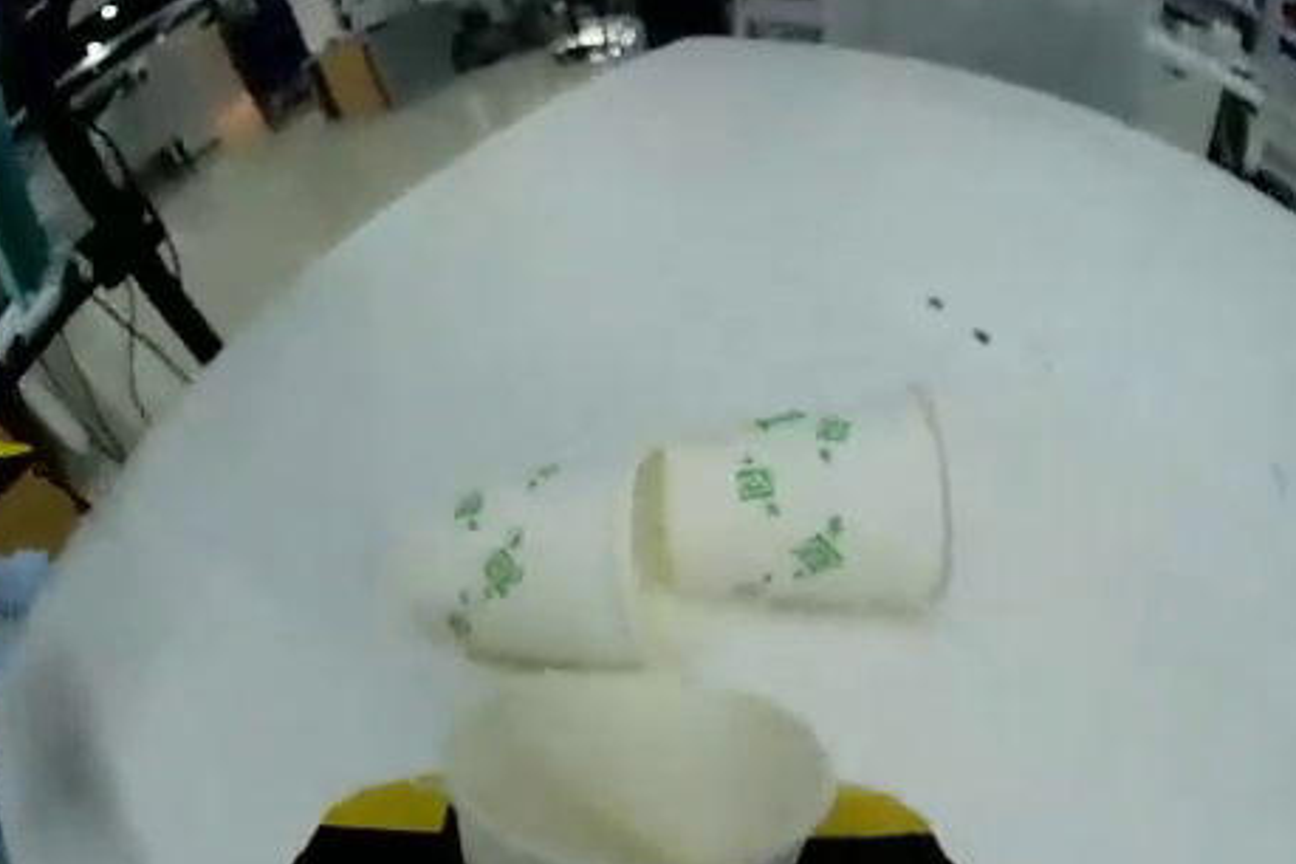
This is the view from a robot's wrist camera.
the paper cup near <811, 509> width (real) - 58 mm.
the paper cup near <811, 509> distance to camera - 161 mm.
